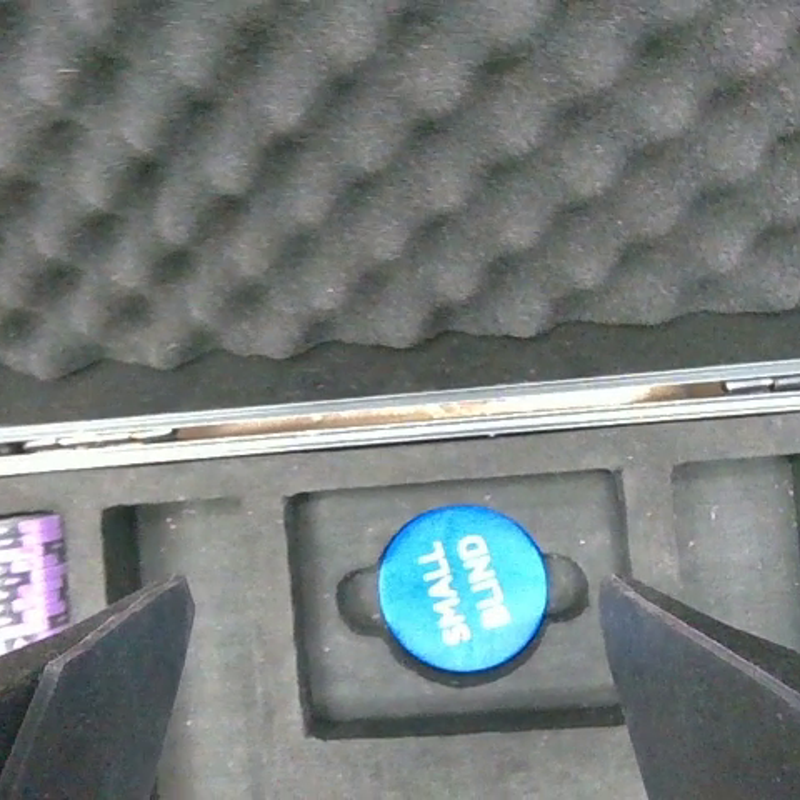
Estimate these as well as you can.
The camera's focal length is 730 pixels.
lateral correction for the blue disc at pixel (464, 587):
0.019 m right
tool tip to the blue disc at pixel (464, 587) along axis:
0.036 m
